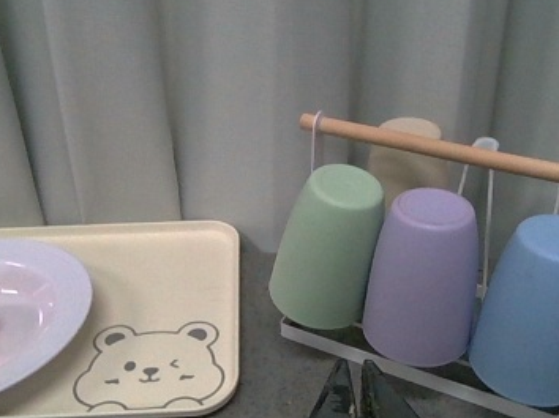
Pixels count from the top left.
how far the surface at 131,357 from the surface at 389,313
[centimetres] It's about 22.1 centimetres.
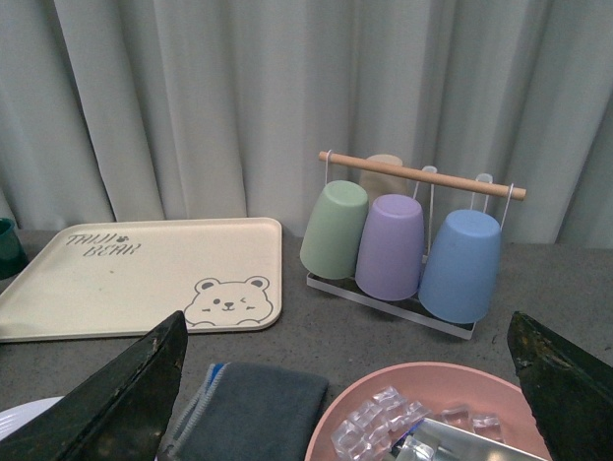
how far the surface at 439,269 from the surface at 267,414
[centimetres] It's about 22.4 centimetres.
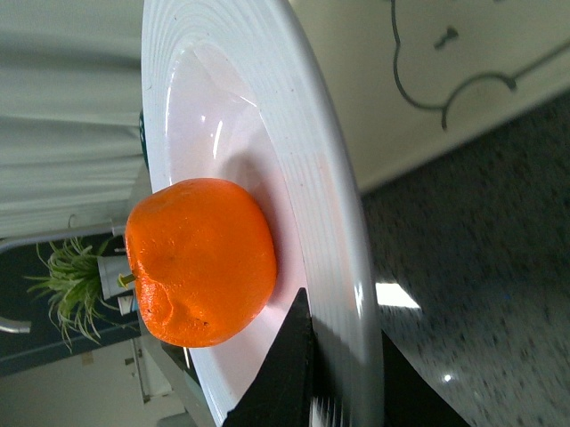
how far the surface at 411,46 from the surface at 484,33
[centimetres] It's about 3.2 centimetres.
